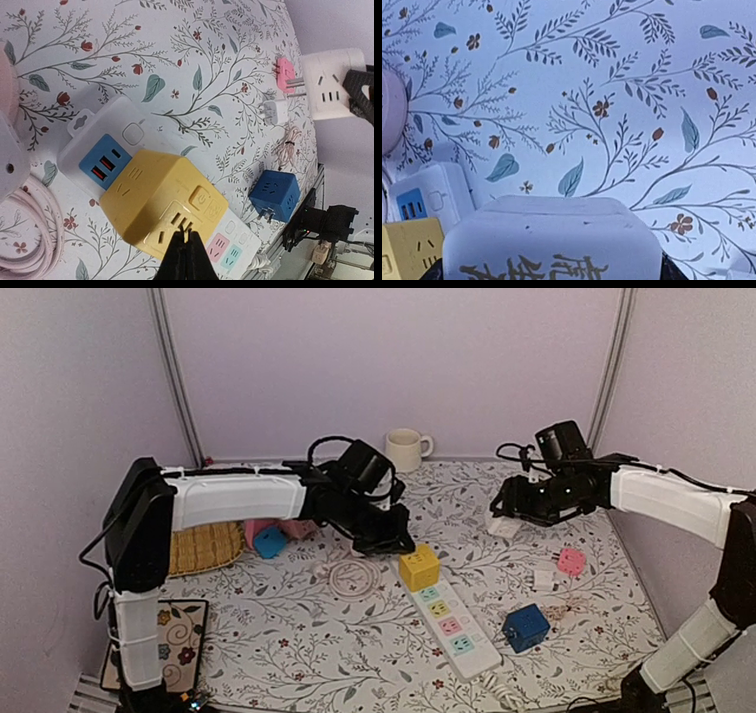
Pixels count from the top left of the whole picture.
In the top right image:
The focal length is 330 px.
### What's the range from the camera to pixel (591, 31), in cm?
Pixel (591, 31) is at a depth of 25.6 cm.

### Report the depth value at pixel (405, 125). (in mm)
The depth of pixel (405, 125) is 314 mm.

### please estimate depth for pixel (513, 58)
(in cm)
Pixel (513, 58) lies at roughly 27.7 cm from the camera.

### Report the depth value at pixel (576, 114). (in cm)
The camera is separated from pixel (576, 114) by 25.5 cm.

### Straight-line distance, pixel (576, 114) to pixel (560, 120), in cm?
The 3D distance between pixel (576, 114) and pixel (560, 120) comes to 1.4 cm.

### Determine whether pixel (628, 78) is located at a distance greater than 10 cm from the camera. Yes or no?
yes

